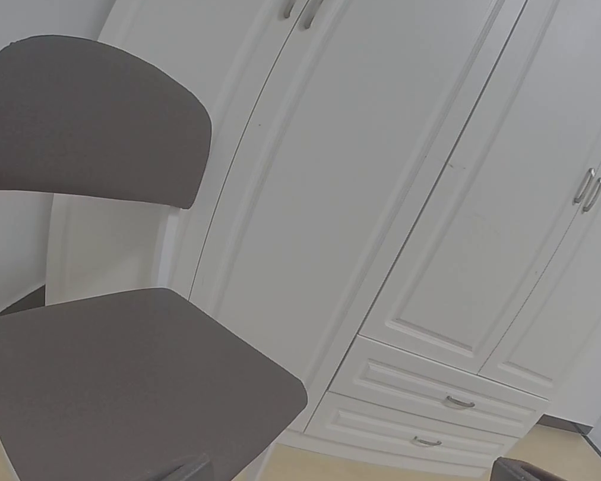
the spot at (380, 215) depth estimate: 0.648 metres
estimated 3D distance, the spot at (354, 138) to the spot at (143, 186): 0.396 metres
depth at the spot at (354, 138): 0.616 metres
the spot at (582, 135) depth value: 0.582 metres
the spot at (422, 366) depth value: 0.721 metres
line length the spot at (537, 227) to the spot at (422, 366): 0.474 metres
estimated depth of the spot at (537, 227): 0.638 metres
